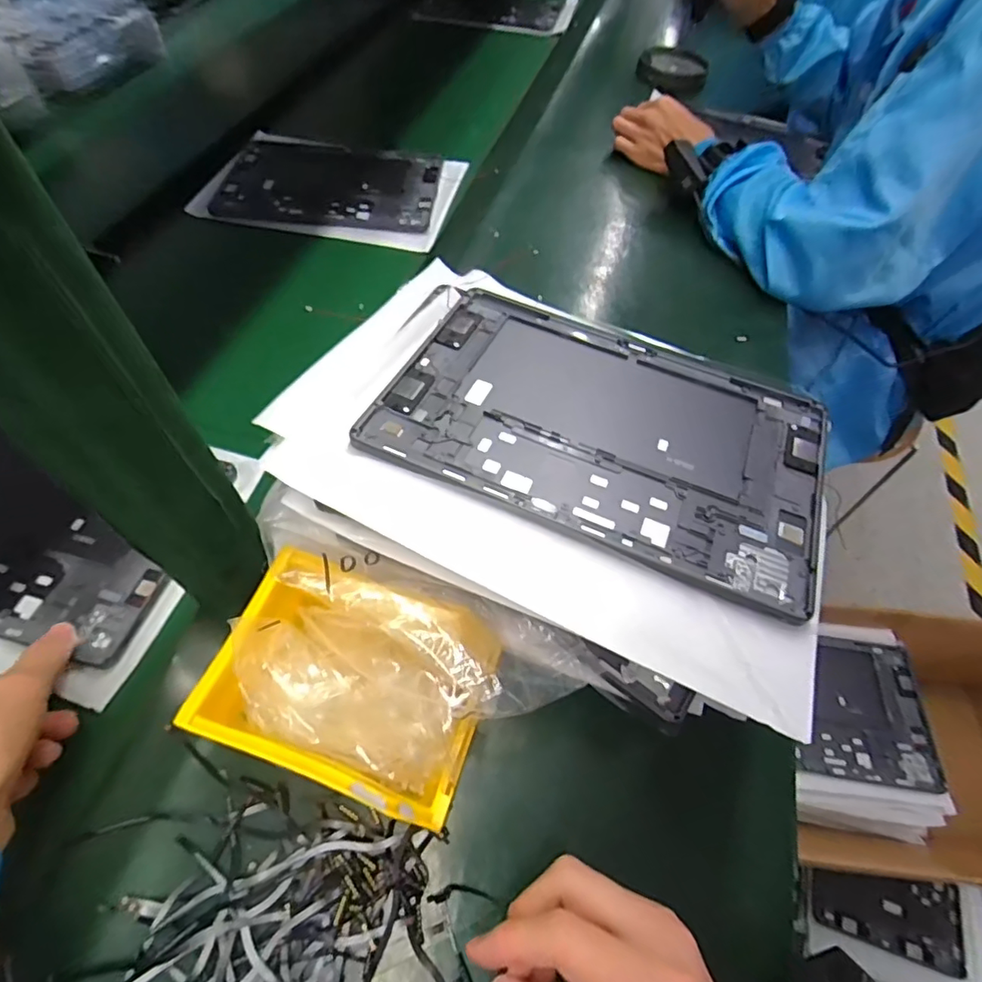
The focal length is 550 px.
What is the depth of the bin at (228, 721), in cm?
31.2
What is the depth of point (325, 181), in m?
0.672
